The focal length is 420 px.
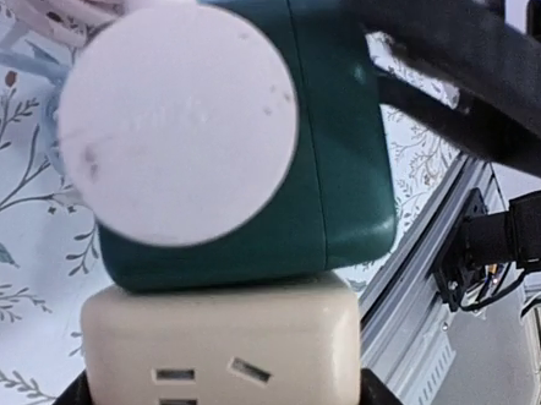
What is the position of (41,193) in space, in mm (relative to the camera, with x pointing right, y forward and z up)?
(-115, 187, 3)

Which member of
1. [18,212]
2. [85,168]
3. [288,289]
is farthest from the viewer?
[18,212]

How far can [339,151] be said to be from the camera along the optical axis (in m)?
0.073

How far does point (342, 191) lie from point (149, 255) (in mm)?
35

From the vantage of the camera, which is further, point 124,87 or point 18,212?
point 18,212

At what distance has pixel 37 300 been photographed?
176 millimetres

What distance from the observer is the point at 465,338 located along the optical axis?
18.25 inches

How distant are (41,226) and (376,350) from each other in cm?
28.2

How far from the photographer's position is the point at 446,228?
0.468 meters

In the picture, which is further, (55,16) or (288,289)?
(55,16)

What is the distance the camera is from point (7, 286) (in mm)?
168

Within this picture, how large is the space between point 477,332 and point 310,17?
0.540m

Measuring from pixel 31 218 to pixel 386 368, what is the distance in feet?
1.010

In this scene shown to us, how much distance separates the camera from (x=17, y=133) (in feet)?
0.600

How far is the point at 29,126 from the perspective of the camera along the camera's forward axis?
0.617 ft

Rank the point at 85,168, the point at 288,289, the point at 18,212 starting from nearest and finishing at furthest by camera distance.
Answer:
the point at 85,168
the point at 288,289
the point at 18,212

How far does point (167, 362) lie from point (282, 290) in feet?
0.083

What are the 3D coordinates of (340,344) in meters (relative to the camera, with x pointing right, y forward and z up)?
(0.014, 0.075, -0.027)

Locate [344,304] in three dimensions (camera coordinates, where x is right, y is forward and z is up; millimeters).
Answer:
(14, 76, -19)

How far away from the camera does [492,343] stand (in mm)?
527

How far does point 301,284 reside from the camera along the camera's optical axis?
3.05 inches

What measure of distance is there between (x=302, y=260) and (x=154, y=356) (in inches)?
1.28

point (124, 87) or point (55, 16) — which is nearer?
point (124, 87)
